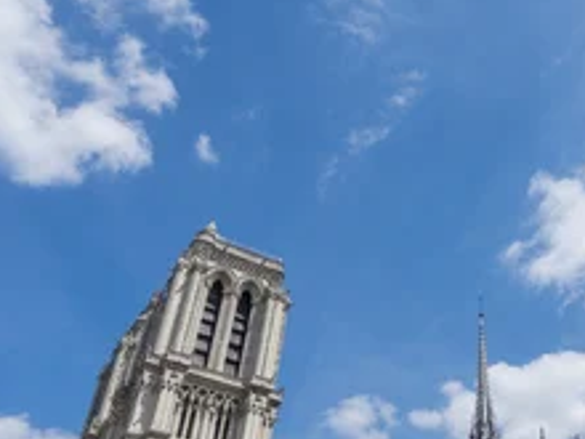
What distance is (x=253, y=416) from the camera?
4286 centimetres

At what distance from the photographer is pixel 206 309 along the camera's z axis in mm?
46433

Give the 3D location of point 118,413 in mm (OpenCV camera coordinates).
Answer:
(-9083, 10862, 45216)

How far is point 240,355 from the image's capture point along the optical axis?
46.3 metres

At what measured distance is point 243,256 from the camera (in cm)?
4874

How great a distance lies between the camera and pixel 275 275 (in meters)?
49.1

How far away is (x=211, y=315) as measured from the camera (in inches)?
1835

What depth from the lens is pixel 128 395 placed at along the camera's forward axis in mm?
43463

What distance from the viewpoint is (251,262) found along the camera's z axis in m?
48.8

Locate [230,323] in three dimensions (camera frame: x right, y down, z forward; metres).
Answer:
(-3.22, 6.13, 45.99)

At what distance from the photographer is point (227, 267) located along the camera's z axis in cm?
4770
